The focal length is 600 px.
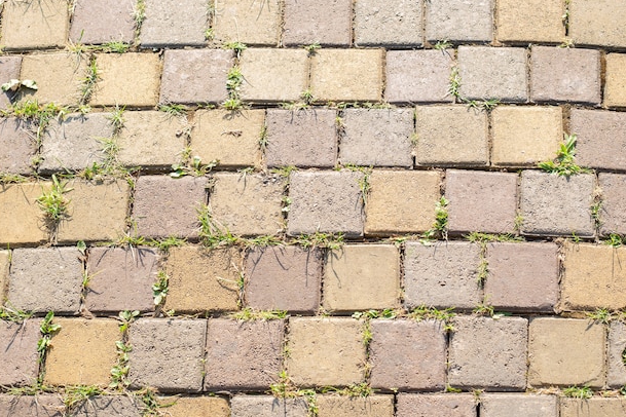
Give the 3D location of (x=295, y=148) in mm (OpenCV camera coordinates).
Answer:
(-78, -267, 2657)

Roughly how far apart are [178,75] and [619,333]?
2236 mm

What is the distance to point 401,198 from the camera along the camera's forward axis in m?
2.59

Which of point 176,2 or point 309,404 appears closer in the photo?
point 309,404

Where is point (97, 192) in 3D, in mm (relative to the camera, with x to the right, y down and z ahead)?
(-958, -71, 2652)

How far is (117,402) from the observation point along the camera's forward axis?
2458 millimetres

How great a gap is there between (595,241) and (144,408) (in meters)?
2.03

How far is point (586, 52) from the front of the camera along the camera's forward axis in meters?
2.77

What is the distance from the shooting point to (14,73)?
2834 mm

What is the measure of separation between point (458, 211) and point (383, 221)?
0.33m

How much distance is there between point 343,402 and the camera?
2.43 metres

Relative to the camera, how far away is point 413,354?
96.5 inches

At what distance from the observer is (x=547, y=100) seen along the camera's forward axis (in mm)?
2713

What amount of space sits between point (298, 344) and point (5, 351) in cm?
124

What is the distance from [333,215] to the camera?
2.57 metres

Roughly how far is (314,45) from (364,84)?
0.31 metres

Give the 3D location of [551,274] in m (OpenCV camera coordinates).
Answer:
(1.01, 0.28, 2.53)

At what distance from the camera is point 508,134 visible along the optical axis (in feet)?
8.75

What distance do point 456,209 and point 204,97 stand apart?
1244mm
